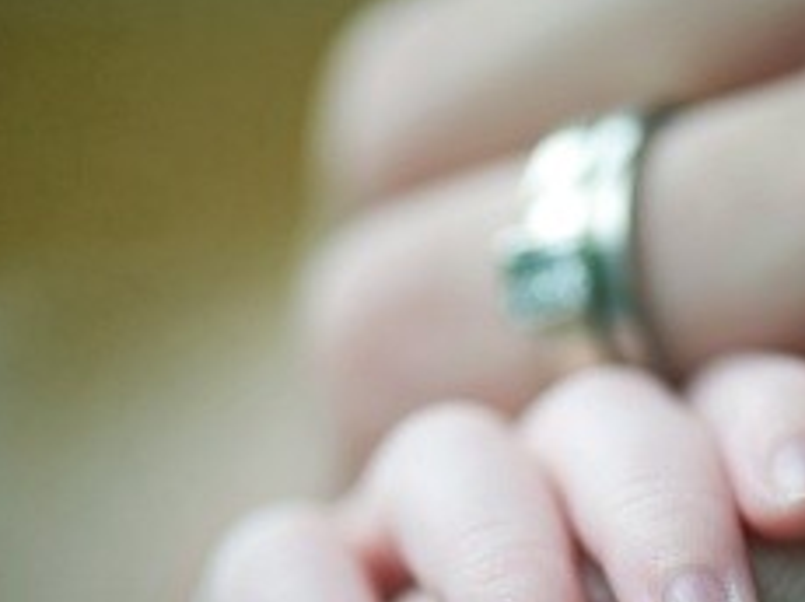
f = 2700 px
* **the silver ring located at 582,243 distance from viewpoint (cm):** 20.7
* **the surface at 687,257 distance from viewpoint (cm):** 20.5
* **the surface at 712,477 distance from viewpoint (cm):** 18.6
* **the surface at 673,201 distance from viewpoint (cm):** 20.7
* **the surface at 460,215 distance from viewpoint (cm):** 22.3
